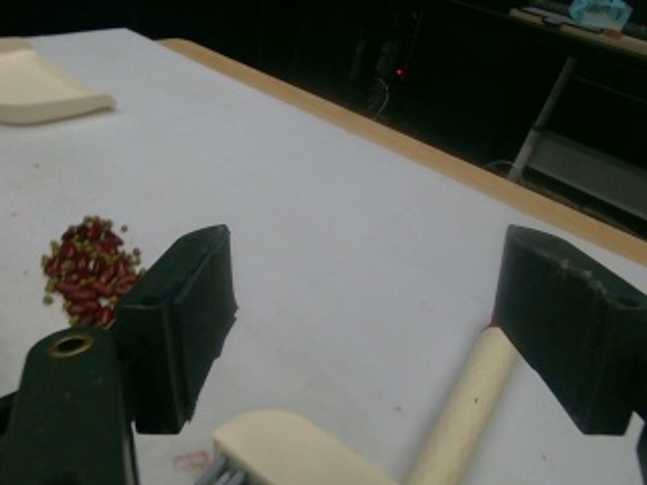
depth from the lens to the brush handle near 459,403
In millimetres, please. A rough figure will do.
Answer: 228 mm
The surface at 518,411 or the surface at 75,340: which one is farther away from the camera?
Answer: the surface at 518,411
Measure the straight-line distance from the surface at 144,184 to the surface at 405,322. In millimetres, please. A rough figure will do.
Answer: 220 mm
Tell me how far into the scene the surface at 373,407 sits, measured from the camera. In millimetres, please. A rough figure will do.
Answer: 220 mm
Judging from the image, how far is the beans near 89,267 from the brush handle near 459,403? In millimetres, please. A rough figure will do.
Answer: 221 mm
